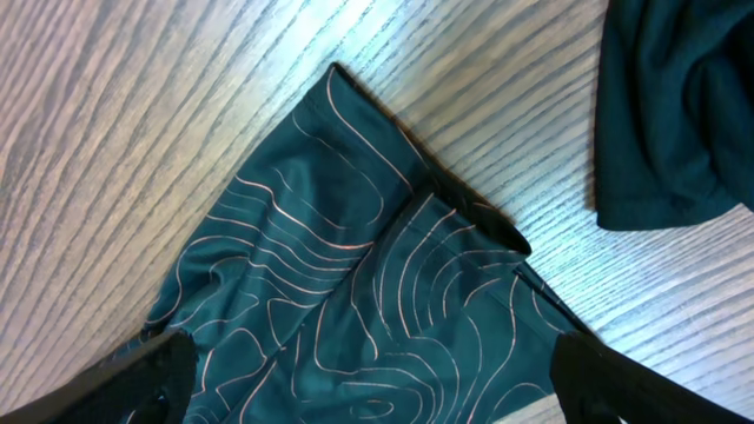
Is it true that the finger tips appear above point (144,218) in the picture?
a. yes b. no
b
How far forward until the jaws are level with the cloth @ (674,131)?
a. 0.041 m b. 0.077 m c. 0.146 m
b
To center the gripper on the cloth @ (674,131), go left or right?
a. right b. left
a
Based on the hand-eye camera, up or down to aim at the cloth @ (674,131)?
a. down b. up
b
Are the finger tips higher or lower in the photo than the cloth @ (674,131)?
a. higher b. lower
b
